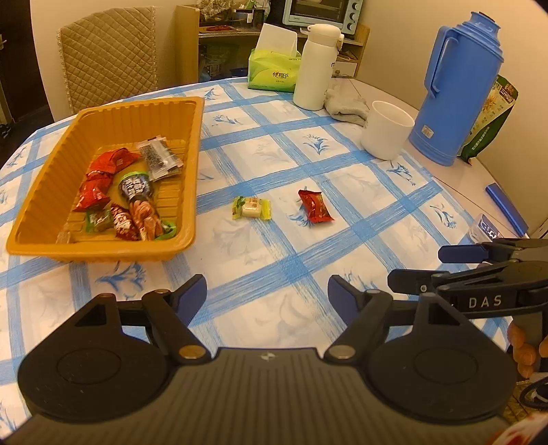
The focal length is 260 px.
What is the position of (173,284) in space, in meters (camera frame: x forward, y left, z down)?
(0.236, 0.094, 0.068)

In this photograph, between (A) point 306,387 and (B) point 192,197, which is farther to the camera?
(B) point 192,197

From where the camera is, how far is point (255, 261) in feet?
0.872

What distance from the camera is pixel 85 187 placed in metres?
0.253

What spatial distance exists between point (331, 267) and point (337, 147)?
23.8 centimetres

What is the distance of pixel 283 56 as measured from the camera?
19.33 inches

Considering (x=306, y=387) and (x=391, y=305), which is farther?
(x=391, y=305)

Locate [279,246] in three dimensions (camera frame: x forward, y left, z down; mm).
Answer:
(281, -12, 33)

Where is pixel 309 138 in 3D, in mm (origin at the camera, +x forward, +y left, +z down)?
(427, -72, -135)

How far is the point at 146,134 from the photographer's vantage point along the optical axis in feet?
1.184

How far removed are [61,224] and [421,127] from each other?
2.158ft

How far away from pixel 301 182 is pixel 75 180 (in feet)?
1.069

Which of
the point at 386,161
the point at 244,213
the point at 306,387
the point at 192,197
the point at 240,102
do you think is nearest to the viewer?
the point at 306,387

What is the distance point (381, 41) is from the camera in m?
0.988

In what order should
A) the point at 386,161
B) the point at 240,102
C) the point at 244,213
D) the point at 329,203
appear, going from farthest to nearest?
the point at 240,102 > the point at 386,161 > the point at 329,203 > the point at 244,213

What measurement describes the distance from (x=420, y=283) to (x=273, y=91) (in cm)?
52.1

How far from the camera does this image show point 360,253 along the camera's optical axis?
0.942 ft

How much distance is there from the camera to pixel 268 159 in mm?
375

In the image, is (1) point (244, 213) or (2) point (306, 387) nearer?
(2) point (306, 387)

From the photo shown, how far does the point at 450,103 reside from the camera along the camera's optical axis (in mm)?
376

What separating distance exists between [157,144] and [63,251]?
21.2 centimetres

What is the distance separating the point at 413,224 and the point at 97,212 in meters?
0.421

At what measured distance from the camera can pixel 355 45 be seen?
109.8 cm
